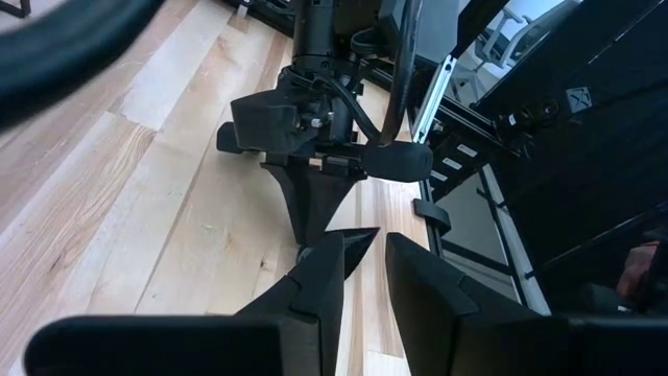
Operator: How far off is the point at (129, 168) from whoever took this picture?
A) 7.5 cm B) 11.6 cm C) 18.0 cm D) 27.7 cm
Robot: D)
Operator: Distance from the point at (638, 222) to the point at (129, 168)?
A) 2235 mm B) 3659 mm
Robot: A)
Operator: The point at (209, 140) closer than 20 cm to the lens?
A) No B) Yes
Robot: A)
